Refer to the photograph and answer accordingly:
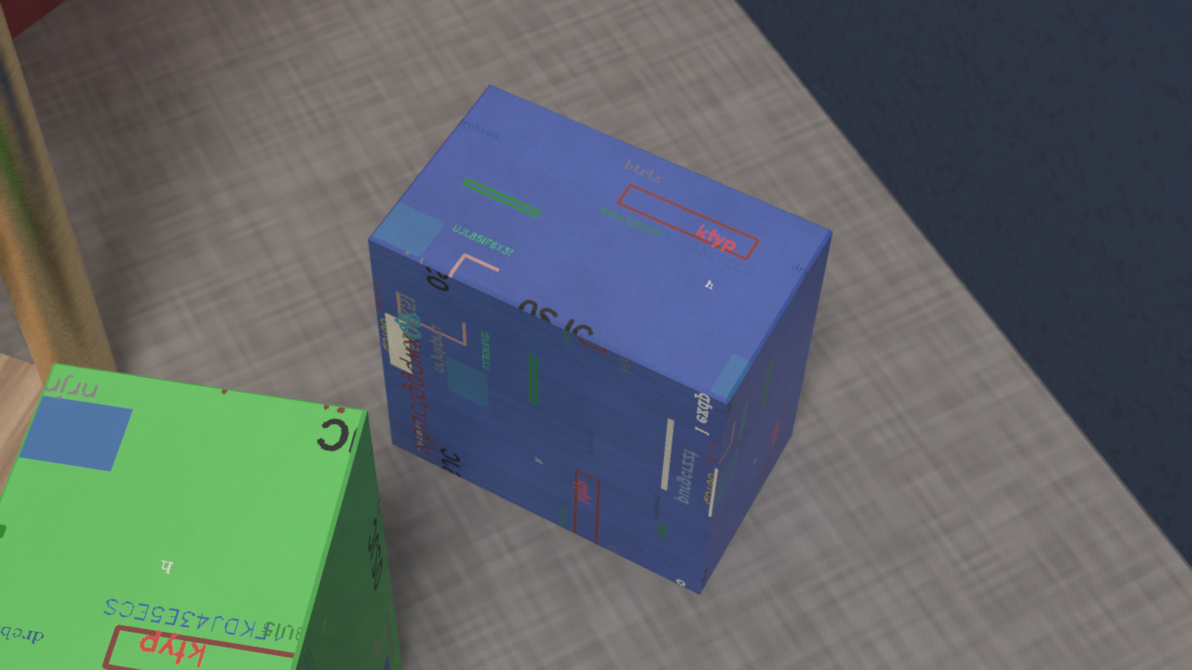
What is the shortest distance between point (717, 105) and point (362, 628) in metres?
0.238

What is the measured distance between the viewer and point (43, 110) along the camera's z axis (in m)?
0.576

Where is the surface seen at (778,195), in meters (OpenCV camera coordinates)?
(0.053, -0.041, 0.564)

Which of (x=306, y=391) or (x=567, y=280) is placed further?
(x=306, y=391)

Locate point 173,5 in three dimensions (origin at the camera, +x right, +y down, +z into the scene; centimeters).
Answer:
(-13.2, -10.3, 60.3)

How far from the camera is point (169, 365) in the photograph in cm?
52.4

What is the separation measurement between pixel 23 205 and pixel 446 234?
9.6 cm

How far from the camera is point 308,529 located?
1.173ft

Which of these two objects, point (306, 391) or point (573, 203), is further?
point (306, 391)

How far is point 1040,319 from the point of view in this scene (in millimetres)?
734

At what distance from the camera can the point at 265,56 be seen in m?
0.591

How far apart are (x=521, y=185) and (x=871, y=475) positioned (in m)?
0.131

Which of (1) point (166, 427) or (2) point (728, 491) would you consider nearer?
(1) point (166, 427)

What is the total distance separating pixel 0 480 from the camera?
1.621ft

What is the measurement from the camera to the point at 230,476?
0.364 metres

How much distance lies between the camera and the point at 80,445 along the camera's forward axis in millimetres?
367
